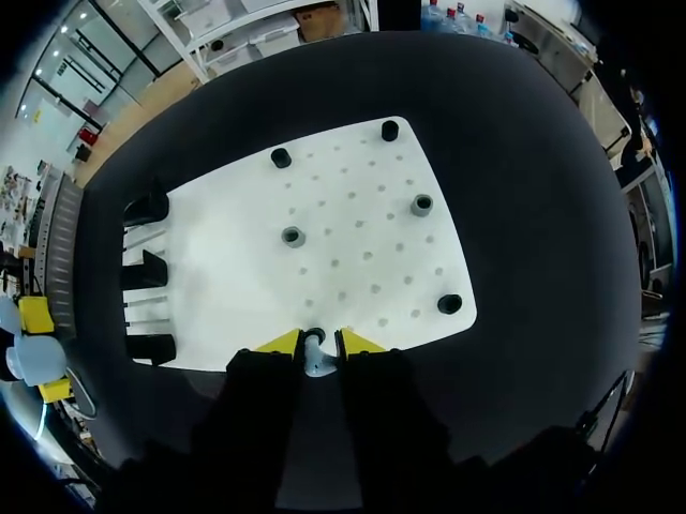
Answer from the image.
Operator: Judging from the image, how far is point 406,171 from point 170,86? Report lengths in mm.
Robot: 2764 millimeters
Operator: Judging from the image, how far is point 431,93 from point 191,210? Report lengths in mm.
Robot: 238 millimeters
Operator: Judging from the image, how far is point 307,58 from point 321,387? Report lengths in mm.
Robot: 320 millimeters
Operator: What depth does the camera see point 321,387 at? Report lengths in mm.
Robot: 125 millimeters
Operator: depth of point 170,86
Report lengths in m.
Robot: 1.471 meters
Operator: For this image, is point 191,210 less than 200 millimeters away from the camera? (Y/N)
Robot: Y
